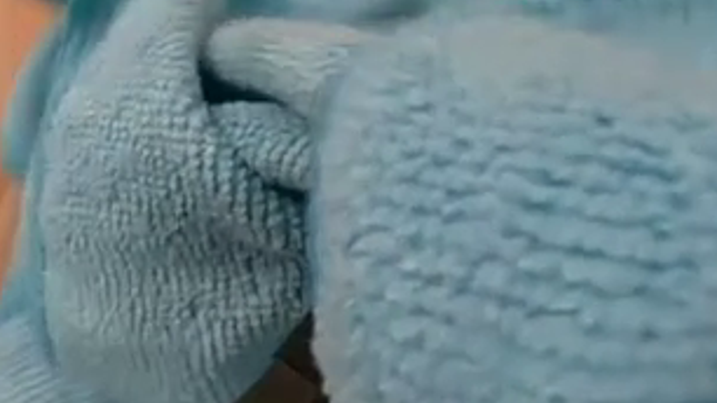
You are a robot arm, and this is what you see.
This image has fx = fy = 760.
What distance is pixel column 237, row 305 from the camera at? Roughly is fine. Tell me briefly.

It's about 11 centimeters away.

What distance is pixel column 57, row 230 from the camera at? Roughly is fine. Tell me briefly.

It's about 12 centimeters away.

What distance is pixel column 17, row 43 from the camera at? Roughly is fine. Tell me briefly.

It's about 26 centimeters away.

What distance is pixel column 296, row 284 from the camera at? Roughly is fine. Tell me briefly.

It's about 11 centimeters away.

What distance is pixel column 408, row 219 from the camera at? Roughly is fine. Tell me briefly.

It's about 7 centimeters away.

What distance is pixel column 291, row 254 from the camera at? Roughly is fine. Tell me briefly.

It's about 11 centimeters away.

